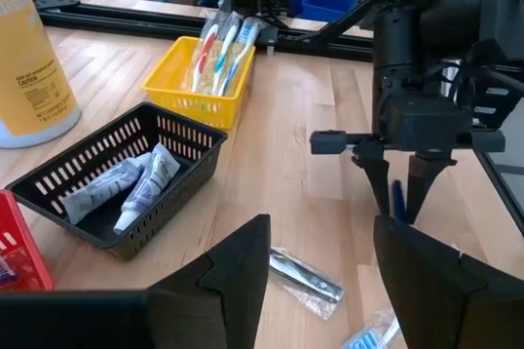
With the camera held level facing south, which way from centre lies the tube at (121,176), west or east?
East

Pushing the tube from its right side in the image, would it travel toward the middle or the edge of the photo?
The edge

